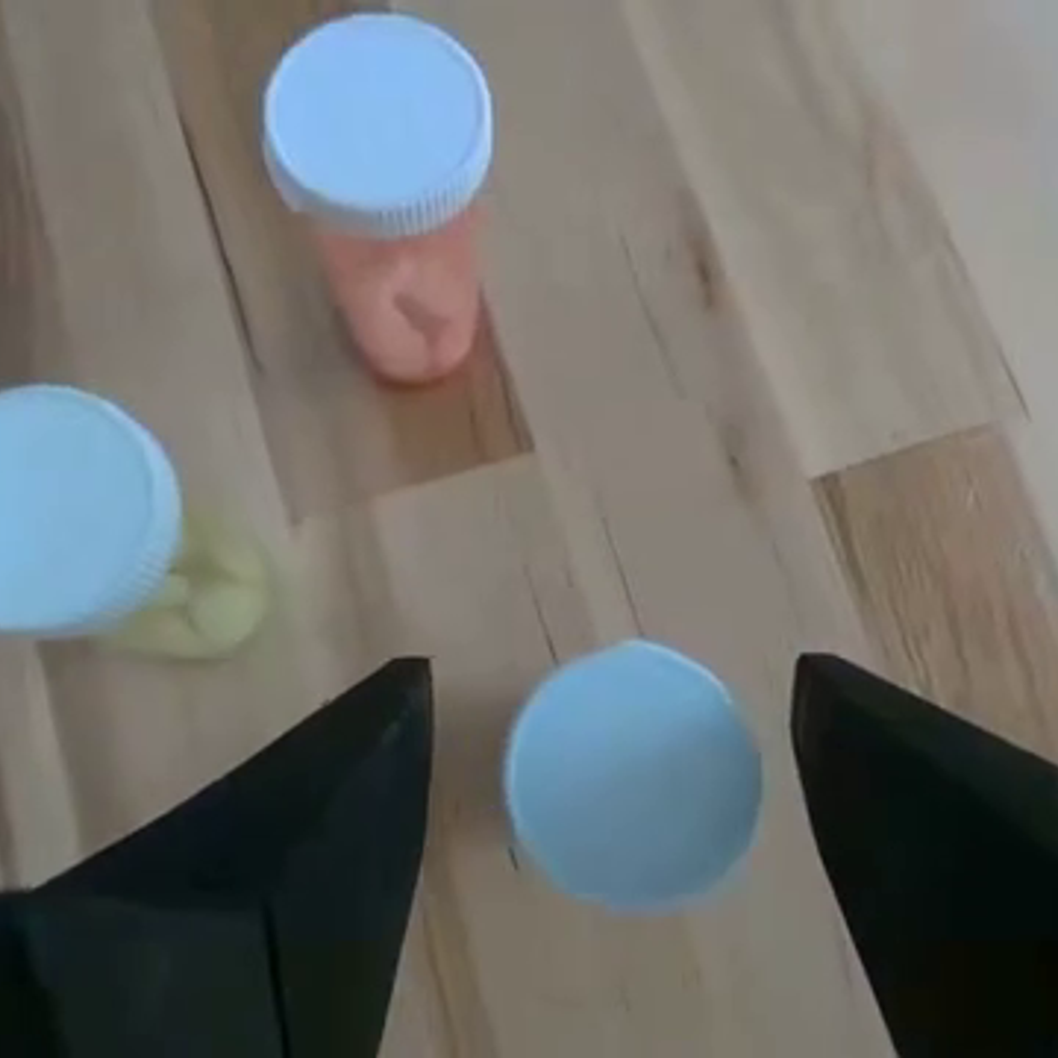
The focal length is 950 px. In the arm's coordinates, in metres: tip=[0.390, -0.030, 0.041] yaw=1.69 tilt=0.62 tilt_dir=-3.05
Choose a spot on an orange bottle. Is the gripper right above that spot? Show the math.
Orange bottle: at (377, 104)
Where the gripper would land: (602, 715)
Error right in the image ≈ -0.031 m
Error up in the image ≈ 0.064 m
Image right, in the arm's axes = (cos(yaw), sin(yaw)) = (cos(1.69), sin(1.69)) = (-0.119, 0.993)
Image up, in the arm's axes = (-sin(yaw), cos(yaw)) = (-0.993, -0.119)
Move = error right × image right + error up × image up = -0.031 × (-0.119, 0.993) + 0.064 × (-0.993, -0.119) = (-0.060, -0.038) m
New position = tip + move = (0.390, -0.030) + (-0.060, -0.038) = (0.330, -0.068) m
Length of the move = √((-0.060)² + (-0.038)²) = 0.071 m
Lined up (within 0.02 m)? 0.071 ≥ 0.02, so no
